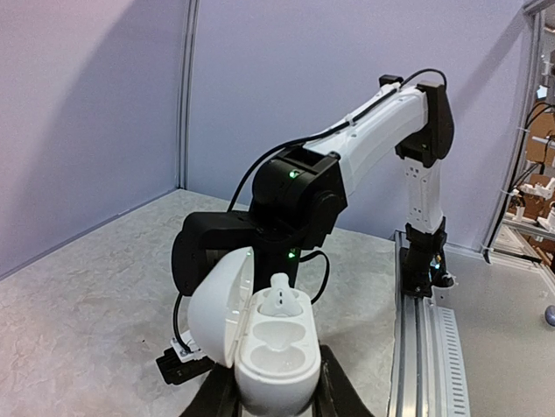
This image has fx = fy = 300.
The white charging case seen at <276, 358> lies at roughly 7.0 centimetres from the camera.
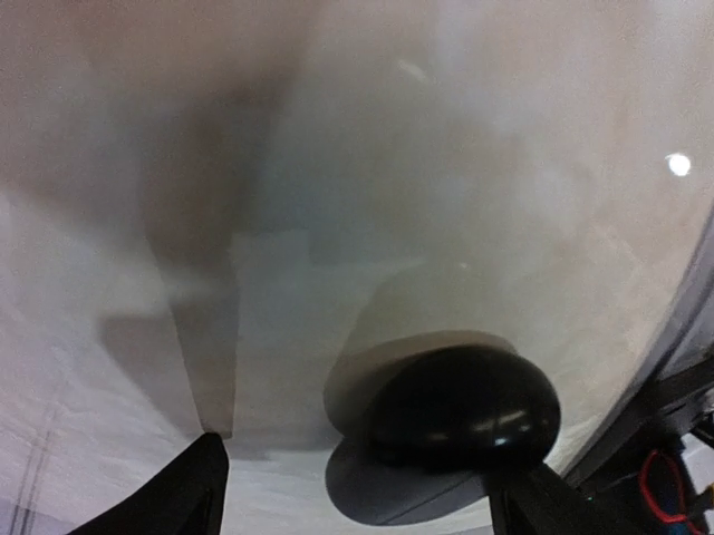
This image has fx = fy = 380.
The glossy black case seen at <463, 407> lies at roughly 6.4 centimetres from the camera.
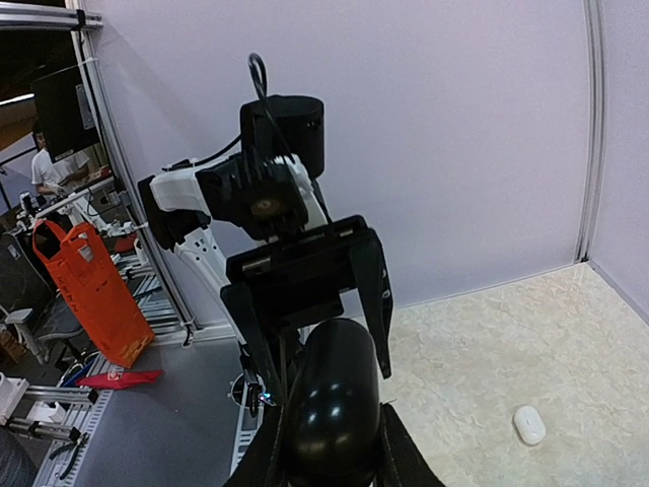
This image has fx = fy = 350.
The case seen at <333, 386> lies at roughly 7.7 centimetres from the camera.
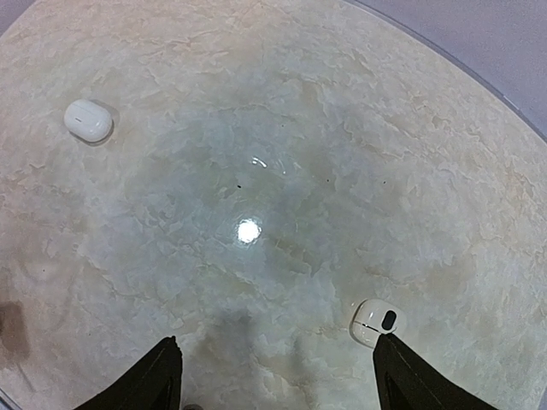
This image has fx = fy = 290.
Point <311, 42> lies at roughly 33.9 centimetres from the camera.
